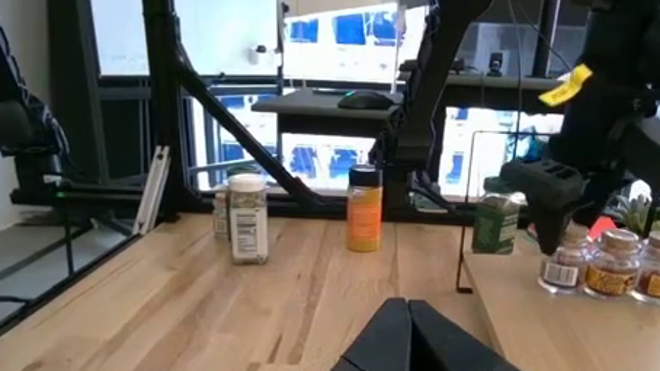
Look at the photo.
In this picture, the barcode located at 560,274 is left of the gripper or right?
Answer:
right
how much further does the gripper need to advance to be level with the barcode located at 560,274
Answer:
29.9 centimeters
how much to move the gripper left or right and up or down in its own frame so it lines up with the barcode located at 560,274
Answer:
right: 17.0 centimeters, then down: 12.9 centimeters
